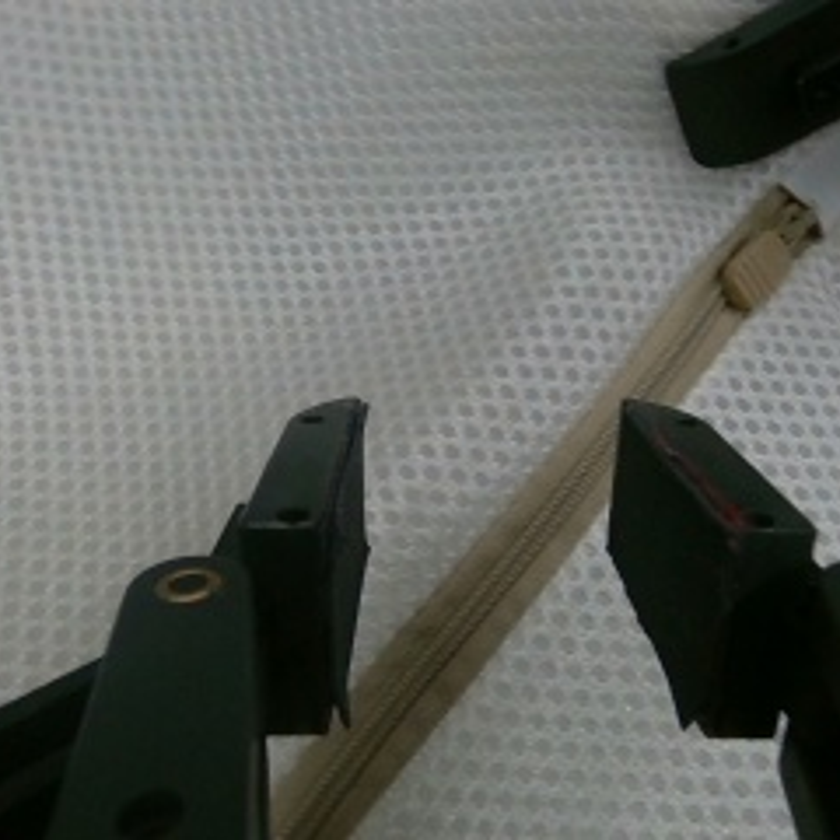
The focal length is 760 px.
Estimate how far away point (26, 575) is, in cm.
13.7
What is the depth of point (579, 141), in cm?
17.0
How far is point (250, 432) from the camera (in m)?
0.160
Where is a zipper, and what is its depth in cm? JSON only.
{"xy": [428, 663], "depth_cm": 13.4}
